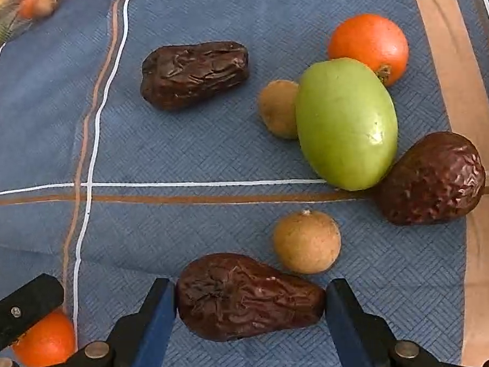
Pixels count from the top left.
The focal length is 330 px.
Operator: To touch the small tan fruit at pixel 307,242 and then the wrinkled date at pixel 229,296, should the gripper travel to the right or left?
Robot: Left.
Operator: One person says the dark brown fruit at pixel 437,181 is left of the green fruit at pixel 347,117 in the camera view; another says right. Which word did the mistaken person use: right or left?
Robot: Left.
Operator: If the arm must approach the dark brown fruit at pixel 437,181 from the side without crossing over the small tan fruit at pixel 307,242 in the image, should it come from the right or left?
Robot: Right.
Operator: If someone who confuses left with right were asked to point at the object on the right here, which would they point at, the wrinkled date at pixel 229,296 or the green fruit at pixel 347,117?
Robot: The wrinkled date.
